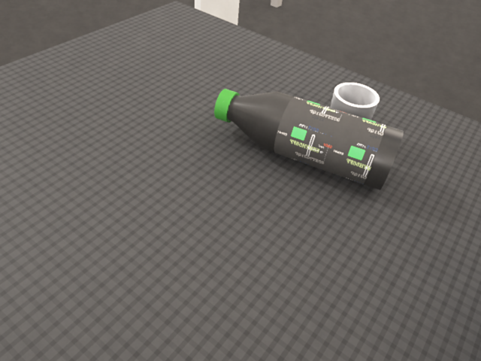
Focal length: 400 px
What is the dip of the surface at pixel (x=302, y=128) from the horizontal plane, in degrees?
50°

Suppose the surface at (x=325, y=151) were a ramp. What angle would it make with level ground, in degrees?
75°

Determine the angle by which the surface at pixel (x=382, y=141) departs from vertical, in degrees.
65°

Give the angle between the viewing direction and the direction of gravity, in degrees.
46°

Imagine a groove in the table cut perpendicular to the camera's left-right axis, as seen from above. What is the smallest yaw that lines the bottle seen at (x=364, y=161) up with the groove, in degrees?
69°

